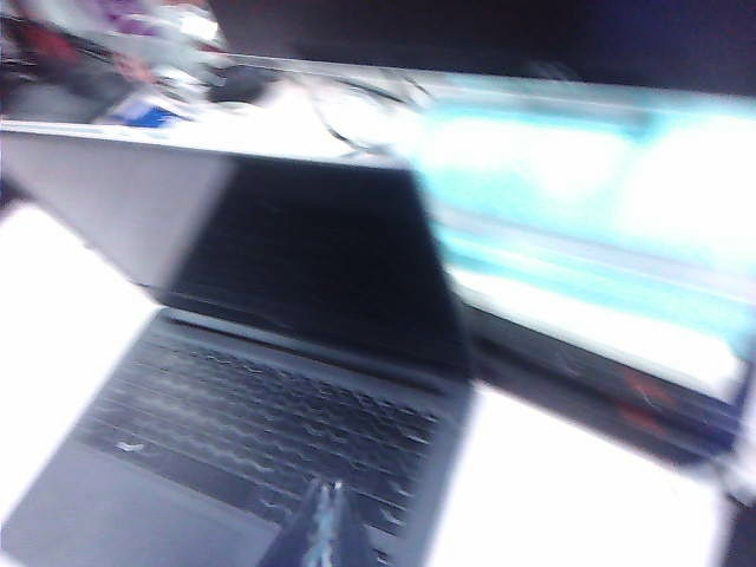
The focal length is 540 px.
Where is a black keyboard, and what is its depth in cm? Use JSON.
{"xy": [234, 428], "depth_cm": 41.5}
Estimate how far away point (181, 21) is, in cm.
71.7
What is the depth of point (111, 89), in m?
0.808
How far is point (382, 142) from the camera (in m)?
0.614
